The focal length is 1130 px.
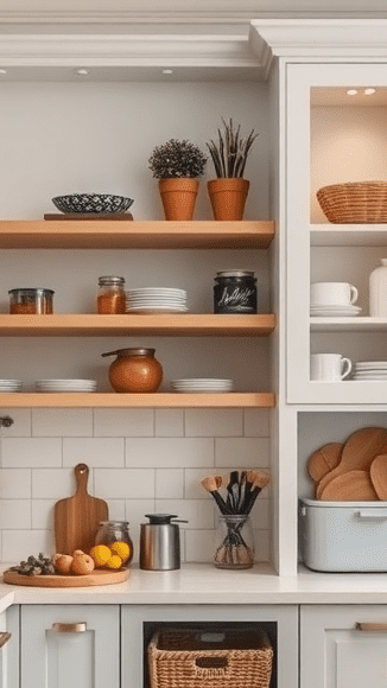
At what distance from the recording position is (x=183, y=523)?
3827 millimetres

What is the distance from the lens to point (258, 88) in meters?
4.00

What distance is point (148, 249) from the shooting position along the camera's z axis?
12.9 ft

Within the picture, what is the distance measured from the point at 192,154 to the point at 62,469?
114 cm

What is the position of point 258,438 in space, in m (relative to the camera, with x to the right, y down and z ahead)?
(0.22, 0.32, 3.90)

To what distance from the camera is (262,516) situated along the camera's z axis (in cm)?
387

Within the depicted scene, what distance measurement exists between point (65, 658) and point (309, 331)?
1.28 m

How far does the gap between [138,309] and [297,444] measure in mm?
675

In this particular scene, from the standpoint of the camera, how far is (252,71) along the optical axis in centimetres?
385

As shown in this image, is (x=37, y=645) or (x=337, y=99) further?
(x=337, y=99)

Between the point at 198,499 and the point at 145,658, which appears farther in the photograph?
the point at 198,499

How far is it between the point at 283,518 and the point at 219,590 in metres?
0.42

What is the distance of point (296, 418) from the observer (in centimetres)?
355

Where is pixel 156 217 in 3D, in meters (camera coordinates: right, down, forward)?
(-0.13, -0.44, 3.97)

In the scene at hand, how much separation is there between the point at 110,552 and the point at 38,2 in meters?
1.86

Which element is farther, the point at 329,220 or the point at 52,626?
the point at 329,220

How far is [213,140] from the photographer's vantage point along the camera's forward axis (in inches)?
157

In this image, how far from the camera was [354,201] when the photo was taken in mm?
3650

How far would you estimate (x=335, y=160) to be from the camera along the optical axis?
3945 mm

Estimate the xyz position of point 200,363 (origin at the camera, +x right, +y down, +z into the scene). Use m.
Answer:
(0.02, 0.07, 3.93)

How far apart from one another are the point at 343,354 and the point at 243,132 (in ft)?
2.76
